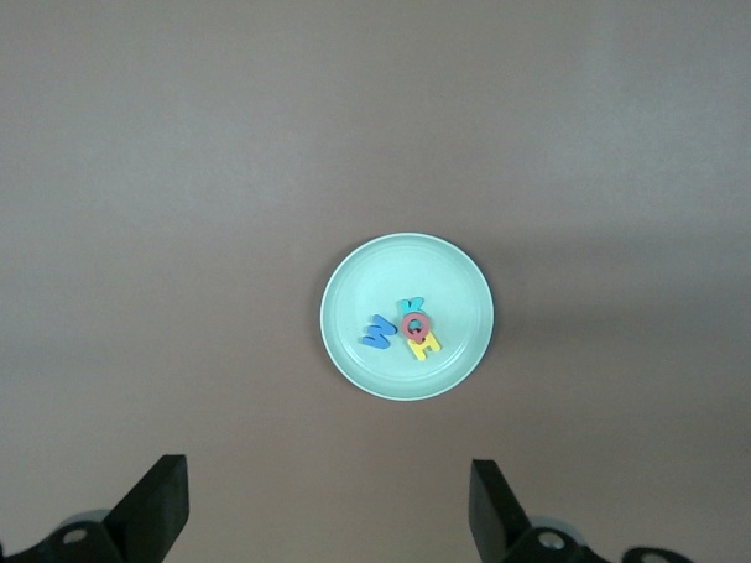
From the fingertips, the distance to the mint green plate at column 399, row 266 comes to 17 in.
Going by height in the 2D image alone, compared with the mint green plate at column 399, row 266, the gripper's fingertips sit lower.
